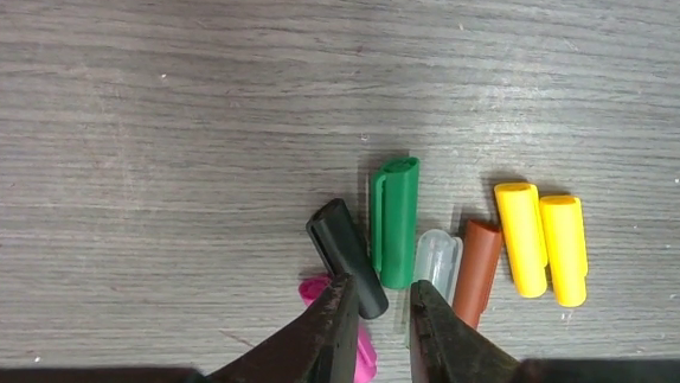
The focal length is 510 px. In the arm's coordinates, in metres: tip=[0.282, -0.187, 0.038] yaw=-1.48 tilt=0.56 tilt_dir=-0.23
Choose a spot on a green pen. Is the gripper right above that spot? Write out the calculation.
Green pen: pixel (395, 179)
Spot straight below the gripper: (372, 267)
Error right in the picture: about 0.007 m
Error up in the picture: about 0.030 m
Picture right, in the arm's axes = (cos(yaw), sin(yaw)) = (cos(-1.48), sin(-1.48)) = (0.091, -0.996)
Picture up, in the arm's axes = (-sin(yaw), cos(yaw)) = (0.996, 0.091)
Move = error right * picture right + error up * picture up = 0.007 * (0.091, -0.996) + 0.030 * (0.996, 0.091) = (0.031, -0.004) m
Target = tip + move = (0.282, -0.187) + (0.031, -0.004) = (0.313, -0.191) m
Distance to move = sqrt(0.031^2 + (-0.004)^2) = 0.031 m
Lined up (within 0.02 m)? 0.031 >= 0.02, so no
